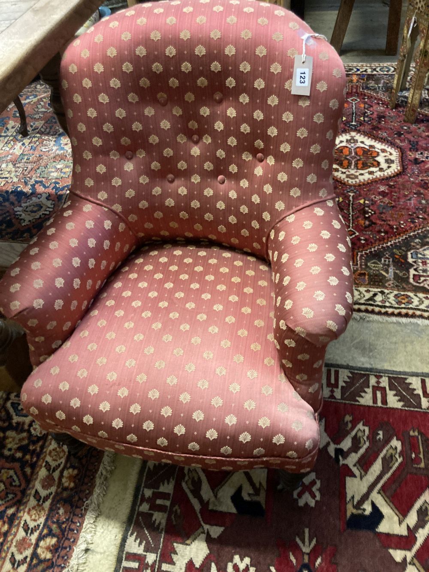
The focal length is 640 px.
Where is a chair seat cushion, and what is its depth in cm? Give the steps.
Pixel: (179, 366)
Opposite edges: (61, 348), (312, 410)
Size in pixels = √((312 - 61)² + (410 - 348)²) = 259 px
Actual size ≈ 49.0 cm
Depth = focal length × actual size / size in pixels = 640 × 49.0 / 259 = 121.1 cm
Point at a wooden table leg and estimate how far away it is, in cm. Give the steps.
Pixel: (404, 56)
Opposite edges: (392, 108), (413, 8)
Size in pixels = √((413 - 392)² + (108 - 8)²) = 102 px
Actual size ≈ 36.3 cm
Depth = focal length × actual size / size in pixels = 640 × 36.3 / 102 = 227.8 cm
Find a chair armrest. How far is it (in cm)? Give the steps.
Pixel: (310, 293)
Opposite edges: (314, 205), (314, 410)
Size in pixels = 410 - 205 = 205 px
Actual size ≈ 37.6 cm
Depth = focal length × actual size / size in pixels = 640 × 37.6 / 205 = 117.4 cm
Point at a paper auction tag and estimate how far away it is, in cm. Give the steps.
Pixel: (302, 75)
Opposite edges: (300, 95), (305, 56)
Size in pixels = √((305 - 300)² + (95 - 56)²) = 39 px
Actual size ≈ 7.4 cm
Depth = focal length × actual size / size in pixels = 640 × 7.4 / 39 = 121.4 cm
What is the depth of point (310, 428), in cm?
115.1
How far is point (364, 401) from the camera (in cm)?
152.1
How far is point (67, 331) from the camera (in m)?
1.28
